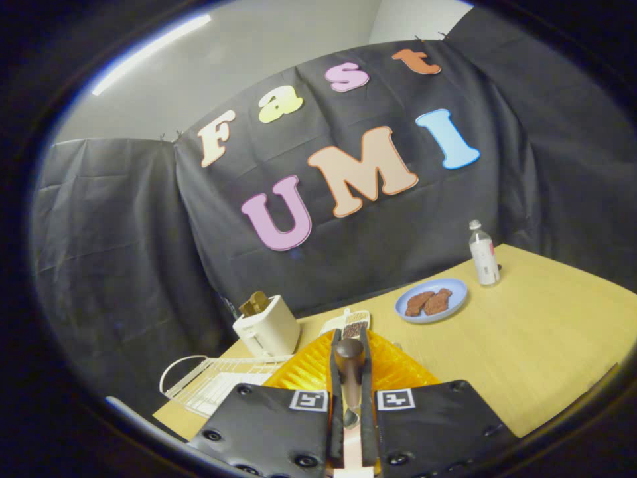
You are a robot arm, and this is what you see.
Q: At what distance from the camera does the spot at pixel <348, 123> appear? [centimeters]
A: 77.7 centimeters.
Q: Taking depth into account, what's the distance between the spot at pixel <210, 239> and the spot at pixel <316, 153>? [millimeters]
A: That's roughly 706 millimeters.
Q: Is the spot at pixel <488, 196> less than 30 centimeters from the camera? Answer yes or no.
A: No.
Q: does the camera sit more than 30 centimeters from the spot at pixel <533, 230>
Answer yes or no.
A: Yes.
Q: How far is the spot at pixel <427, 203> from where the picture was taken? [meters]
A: Close to 0.714 meters.
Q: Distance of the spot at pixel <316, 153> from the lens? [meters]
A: It's 0.834 meters away.
